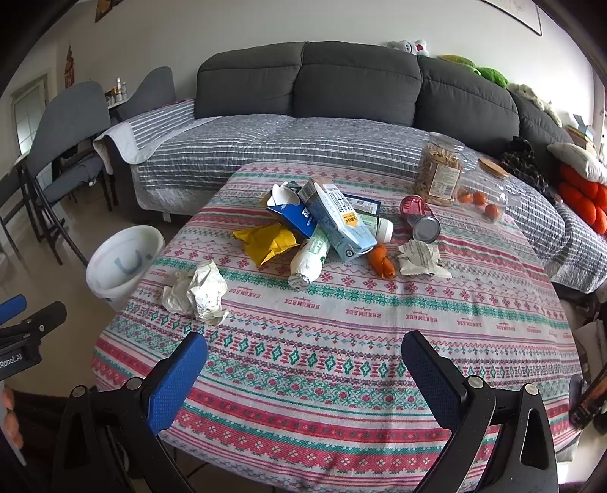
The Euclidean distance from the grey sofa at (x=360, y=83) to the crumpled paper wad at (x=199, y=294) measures 1044 mm.
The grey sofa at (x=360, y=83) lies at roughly 764 mm from the camera.
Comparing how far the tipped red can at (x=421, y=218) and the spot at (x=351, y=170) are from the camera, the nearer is the tipped red can at (x=421, y=218).
